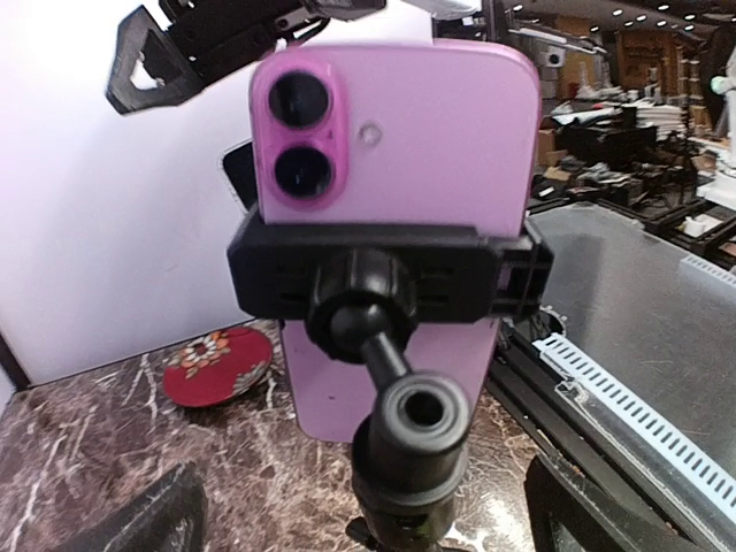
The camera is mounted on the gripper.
In the wrist camera image, does the gripper need to move up or down to point straight at the pink phone? up
is the gripper right of the red patterned dish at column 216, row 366
Write 1 for yes and 0 for no. 1
Teleop check — nudging the hand 0.6 in forward, would it still be short of the pink phone? Write 1 for yes and 0 for no. 1
